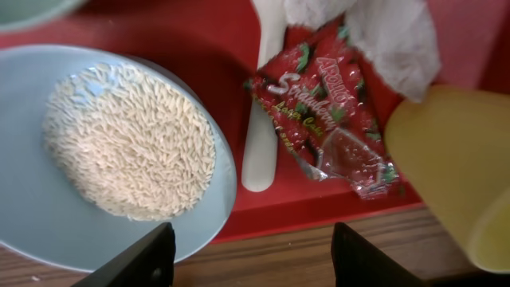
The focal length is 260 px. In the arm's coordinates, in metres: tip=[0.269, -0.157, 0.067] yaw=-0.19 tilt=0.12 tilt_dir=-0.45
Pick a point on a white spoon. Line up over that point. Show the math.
White spoon: pixel (263, 127)
Where the gripper would land: (240, 141)
Offset right in the picture: about 0.014 m
Offset up in the picture: about 0.010 m
Picture right, in the arm's axes = (cos(yaw), sin(yaw)) = (cos(-0.19), sin(-0.19)) = (0.982, -0.189)
Picture up, in the arm's axes = (-sin(yaw), cos(yaw)) = (0.189, 0.982)
Move = offset right * picture right + offset up * picture up = 0.014 * (0.982, -0.189) + 0.010 * (0.189, 0.982) = (0.016, 0.007) m
Target = tip + move = (0.269, -0.157) + (0.016, 0.007) = (0.285, -0.150) m
Distance to move = sqrt(0.016^2 + 0.007^2) = 0.017 m
Lined up to begin with (within 0.02 m)? 0.017 < 0.02, so yes
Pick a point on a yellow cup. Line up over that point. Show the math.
Yellow cup: pixel (454, 167)
Where the gripper would land: (240, 141)
Offset right in the picture: about 0.094 m
Offset up in the picture: about 0.012 m, after correcting for the viewing angle (in raw pixels, the point is below the landing spot)
Picture right, in the arm's axes = (cos(yaw), sin(yaw)) = (cos(-0.19), sin(-0.19)) = (0.982, -0.189)
Picture up, in the arm's axes = (-sin(yaw), cos(yaw)) = (0.189, 0.982)
Move = offset right * picture right + offset up * picture up = 0.094 * (0.982, -0.189) + 0.012 * (0.189, 0.982) = (0.095, -0.006) m
Target = tip + move = (0.269, -0.157) + (0.095, -0.006) = (0.364, -0.163) m
Distance to move = sqrt(0.095^2 + (-0.006)^2) = 0.095 m
Lined up to begin with (within 0.02 m)? 0.095 >= 0.02, so no
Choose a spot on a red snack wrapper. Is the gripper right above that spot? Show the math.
Red snack wrapper: pixel (323, 119)
Where the gripper would land: (240, 141)
Offset right in the picture: about 0.049 m
Offset up in the picture: about 0.017 m
Picture right, in the arm's axes = (cos(yaw), sin(yaw)) = (cos(-0.19), sin(-0.19)) = (0.982, -0.189)
Picture up, in the arm's axes = (-sin(yaw), cos(yaw)) = (0.189, 0.982)
Move = offset right * picture right + offset up * picture up = 0.049 * (0.982, -0.189) + 0.017 * (0.189, 0.982) = (0.051, 0.007) m
Target = tip + move = (0.269, -0.157) + (0.051, 0.007) = (0.320, -0.150) m
Distance to move = sqrt(0.051^2 + 0.007^2) = 0.051 m
Lined up (within 0.02 m)? 0.051 >= 0.02, so no
